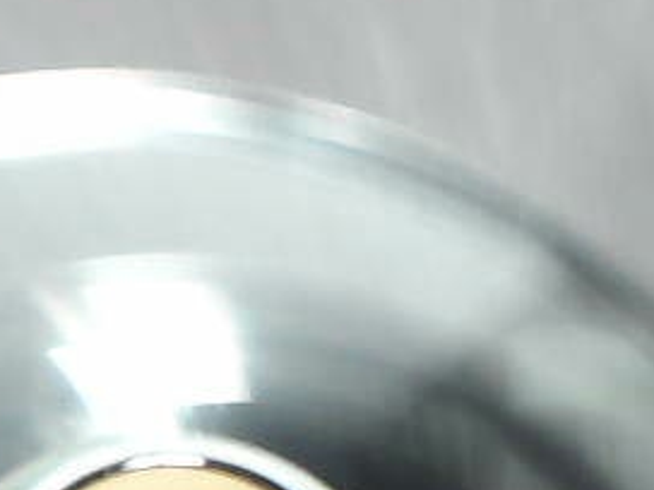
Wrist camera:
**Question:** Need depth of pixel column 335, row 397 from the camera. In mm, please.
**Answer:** 182 mm

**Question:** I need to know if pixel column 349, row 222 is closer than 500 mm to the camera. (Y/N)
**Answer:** Y

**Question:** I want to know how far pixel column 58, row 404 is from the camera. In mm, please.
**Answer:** 177 mm

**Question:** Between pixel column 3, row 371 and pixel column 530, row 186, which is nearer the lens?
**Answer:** Pixel column 3, row 371

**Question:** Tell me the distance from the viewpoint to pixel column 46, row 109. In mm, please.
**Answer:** 203 mm

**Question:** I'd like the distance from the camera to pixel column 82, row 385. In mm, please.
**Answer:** 179 mm

